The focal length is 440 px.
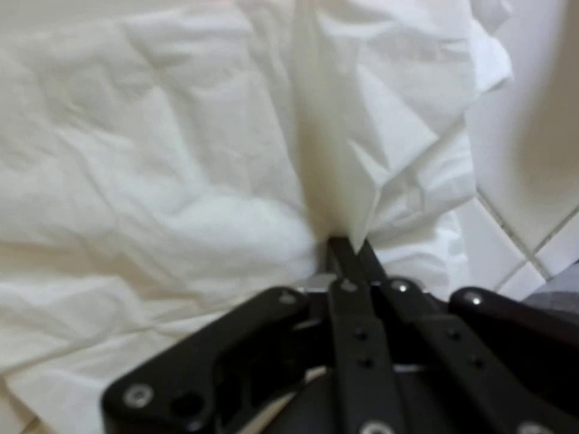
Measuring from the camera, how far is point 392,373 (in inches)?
3.43

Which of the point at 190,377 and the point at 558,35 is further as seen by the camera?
the point at 558,35

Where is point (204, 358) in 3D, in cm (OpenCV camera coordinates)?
(-1.9, 3.1, 9.5)

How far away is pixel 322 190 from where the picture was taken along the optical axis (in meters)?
0.158

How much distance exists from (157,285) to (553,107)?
170 millimetres

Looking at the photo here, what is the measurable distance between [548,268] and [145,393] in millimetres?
188

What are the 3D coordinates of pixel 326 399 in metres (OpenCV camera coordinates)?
(0.007, 0.036, 0.087)

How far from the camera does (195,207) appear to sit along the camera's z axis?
15.3 cm

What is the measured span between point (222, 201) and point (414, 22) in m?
0.087

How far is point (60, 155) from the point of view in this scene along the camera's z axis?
140mm

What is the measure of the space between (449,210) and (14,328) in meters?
0.160

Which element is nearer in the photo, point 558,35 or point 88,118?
point 88,118

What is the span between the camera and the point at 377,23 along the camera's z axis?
144mm

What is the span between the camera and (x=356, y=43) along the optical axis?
143 mm

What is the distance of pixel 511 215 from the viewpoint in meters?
0.192

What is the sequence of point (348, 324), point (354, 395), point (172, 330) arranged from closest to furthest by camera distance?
1. point (354, 395)
2. point (348, 324)
3. point (172, 330)

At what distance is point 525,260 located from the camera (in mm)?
201

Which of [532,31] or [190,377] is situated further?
[532,31]

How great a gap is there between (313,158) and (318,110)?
1.7cm

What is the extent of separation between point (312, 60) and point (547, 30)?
0.316 feet

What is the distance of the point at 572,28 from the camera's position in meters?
0.175

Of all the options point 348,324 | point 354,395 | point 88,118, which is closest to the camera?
point 354,395

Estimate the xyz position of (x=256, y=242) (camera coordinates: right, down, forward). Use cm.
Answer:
(-1.2, 0.9, 15.9)
